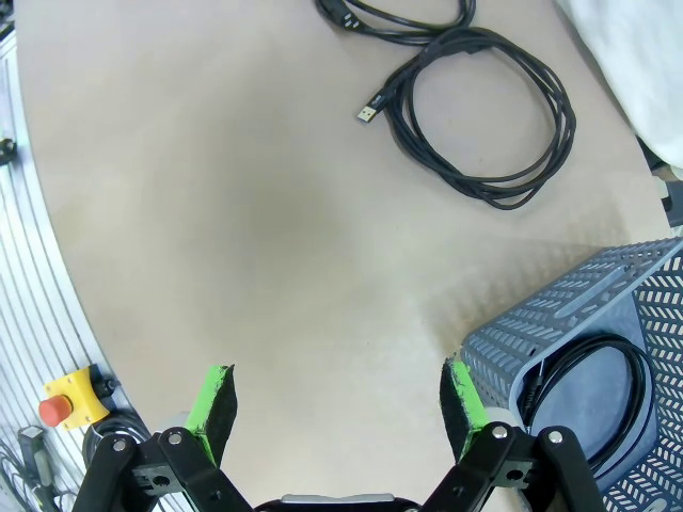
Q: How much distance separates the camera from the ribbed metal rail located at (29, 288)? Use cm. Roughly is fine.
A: approx. 46 centimeters
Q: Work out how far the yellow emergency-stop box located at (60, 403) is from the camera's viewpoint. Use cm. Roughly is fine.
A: approx. 38 centimeters
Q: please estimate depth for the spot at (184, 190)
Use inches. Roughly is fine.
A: approx. 12 inches
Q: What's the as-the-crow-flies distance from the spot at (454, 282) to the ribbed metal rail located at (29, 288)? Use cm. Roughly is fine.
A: approx. 59 centimeters
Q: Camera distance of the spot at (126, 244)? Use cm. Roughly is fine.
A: approx. 31 centimeters
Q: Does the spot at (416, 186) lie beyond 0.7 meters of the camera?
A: no
